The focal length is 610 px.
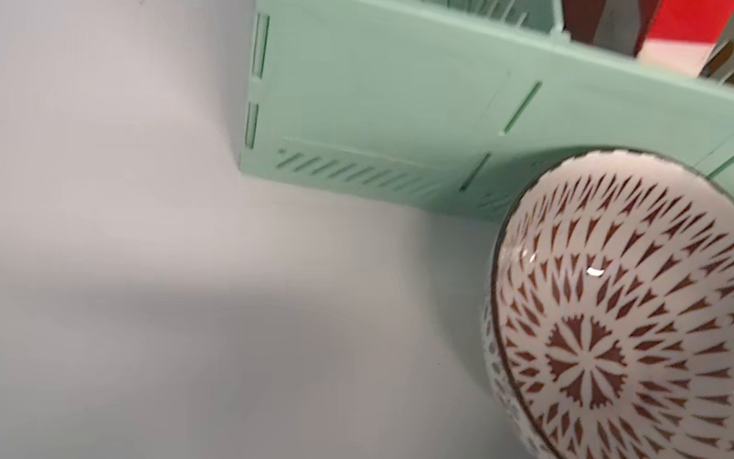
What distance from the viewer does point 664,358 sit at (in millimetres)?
220

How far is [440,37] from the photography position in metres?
0.165

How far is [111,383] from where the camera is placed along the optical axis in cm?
18.9

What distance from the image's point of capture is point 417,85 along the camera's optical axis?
18.0 centimetres

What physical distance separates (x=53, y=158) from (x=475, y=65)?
0.143 meters

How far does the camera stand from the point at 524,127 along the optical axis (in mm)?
193

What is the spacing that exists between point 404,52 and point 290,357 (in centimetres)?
9.9

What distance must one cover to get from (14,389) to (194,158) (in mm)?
90

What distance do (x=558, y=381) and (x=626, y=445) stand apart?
30mm

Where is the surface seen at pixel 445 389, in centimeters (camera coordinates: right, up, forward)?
(2.8, -5.4, 21.3)

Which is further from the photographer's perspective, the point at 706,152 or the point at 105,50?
the point at 105,50

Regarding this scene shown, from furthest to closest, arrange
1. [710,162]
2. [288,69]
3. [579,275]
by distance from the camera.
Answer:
[579,275]
[710,162]
[288,69]

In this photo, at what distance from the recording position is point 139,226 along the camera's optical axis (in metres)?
0.211

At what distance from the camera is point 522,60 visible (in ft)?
0.555

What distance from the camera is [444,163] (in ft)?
0.697

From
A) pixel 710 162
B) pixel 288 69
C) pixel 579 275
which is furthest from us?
pixel 579 275

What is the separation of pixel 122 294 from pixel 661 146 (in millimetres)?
180

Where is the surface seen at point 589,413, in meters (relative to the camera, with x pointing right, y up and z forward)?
(0.079, -0.062, 0.210)

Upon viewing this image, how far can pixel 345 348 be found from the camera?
0.691ft

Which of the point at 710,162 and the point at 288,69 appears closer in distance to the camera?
the point at 288,69

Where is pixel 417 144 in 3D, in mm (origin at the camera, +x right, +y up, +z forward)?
(17, 25, 205)

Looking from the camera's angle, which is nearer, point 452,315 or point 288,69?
point 288,69

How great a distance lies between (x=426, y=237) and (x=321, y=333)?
0.180 ft
